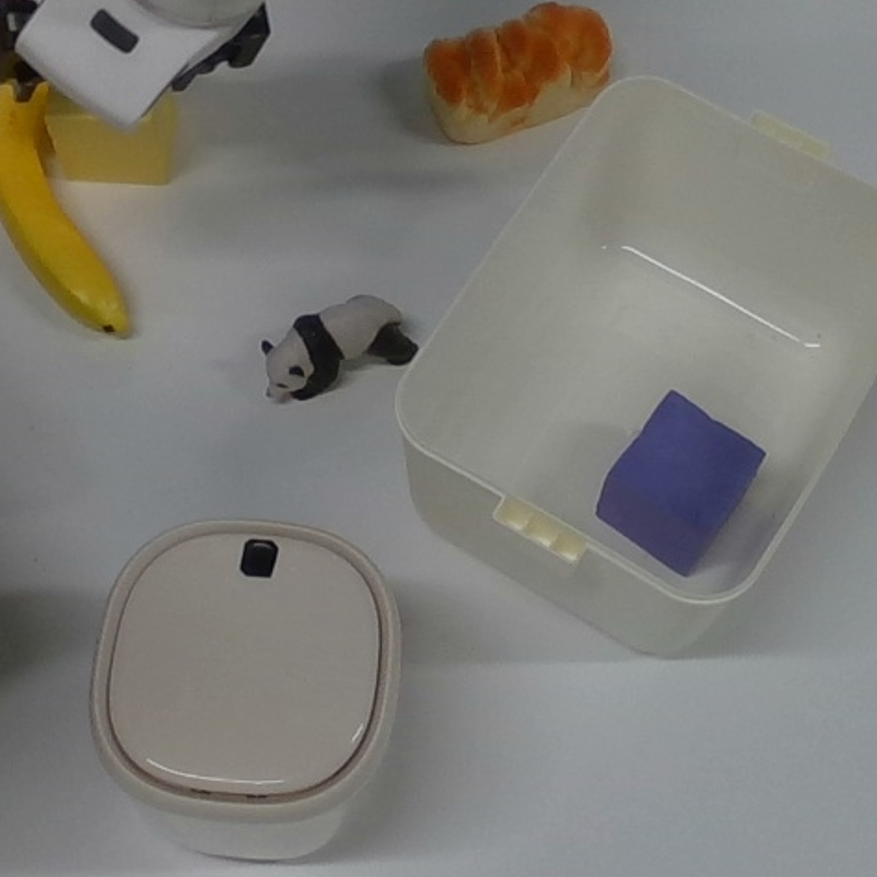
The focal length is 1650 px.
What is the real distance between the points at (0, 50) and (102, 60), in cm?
12.5
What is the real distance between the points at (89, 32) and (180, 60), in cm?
4.2
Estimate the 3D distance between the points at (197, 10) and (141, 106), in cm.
5.1
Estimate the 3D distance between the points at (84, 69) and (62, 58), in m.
0.01
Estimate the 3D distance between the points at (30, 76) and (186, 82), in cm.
10.1
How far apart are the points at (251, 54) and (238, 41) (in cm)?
2.8
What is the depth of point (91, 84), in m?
0.74
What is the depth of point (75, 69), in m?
0.73
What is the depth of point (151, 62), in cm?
74.2
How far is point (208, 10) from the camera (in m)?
0.73
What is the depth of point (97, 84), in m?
0.74
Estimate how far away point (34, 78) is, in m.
0.88
